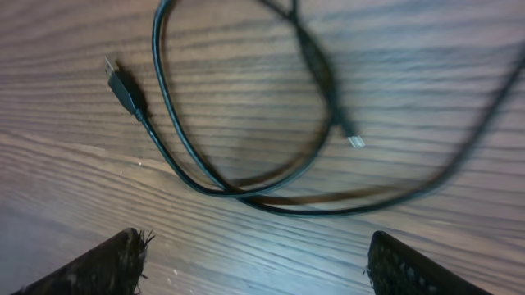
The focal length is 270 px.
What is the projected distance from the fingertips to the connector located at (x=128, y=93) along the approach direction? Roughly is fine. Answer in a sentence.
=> Depth-wise, along the approach, the connector located at (x=128, y=93) lies in front of the fingers by 107 millimetres.
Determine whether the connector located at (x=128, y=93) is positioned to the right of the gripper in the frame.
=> No
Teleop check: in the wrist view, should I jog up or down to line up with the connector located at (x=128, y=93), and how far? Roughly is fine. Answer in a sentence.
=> To bring the jaws onto the connector located at (x=128, y=93) vertically in the wrist view, the gripper should travel 29 millimetres up.
